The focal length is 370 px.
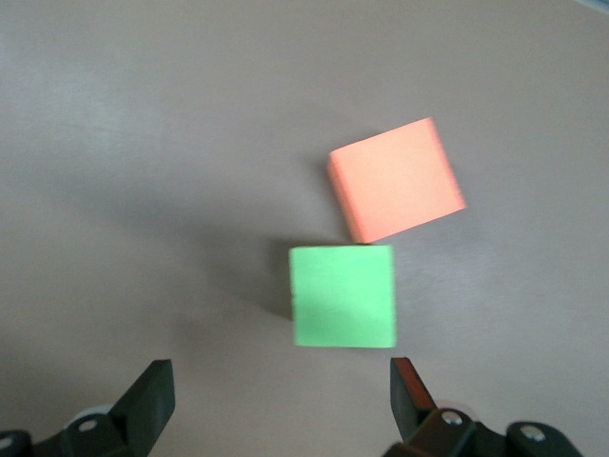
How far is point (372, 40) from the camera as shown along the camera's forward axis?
0.278 meters

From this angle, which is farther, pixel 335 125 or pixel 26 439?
pixel 335 125

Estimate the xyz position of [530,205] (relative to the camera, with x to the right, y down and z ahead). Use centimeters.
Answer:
(16.5, -1.8, 27.0)

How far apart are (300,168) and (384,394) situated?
0.593 feet

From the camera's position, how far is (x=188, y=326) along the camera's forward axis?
11.03 inches

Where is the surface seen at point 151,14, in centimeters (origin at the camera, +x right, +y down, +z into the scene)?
(-12.2, -16.9, 28.6)

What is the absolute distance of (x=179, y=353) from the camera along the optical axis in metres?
0.280

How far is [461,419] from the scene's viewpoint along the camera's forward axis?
0.102 meters

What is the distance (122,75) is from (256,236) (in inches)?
6.50

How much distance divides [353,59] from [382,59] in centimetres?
2.2

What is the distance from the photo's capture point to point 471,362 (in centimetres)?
27.0

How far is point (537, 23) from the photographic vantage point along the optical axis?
272 millimetres

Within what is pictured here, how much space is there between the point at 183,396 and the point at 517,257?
27.2 centimetres

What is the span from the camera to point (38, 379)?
11.21 inches

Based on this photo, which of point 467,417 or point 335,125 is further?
point 335,125

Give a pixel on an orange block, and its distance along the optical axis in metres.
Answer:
(397, 180), 0.216 metres

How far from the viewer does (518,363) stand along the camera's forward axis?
269mm

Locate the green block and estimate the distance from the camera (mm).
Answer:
(343,296), 215 mm

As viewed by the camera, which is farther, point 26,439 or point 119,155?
point 119,155
